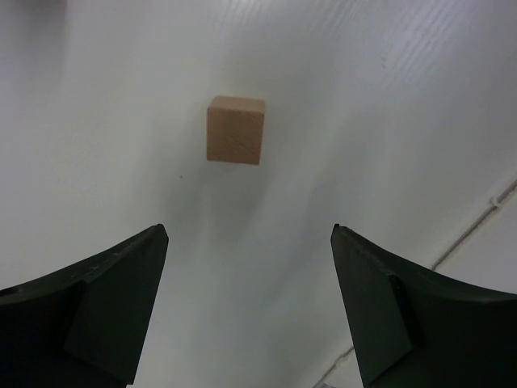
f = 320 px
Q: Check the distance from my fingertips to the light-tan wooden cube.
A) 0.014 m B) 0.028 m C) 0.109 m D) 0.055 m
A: D
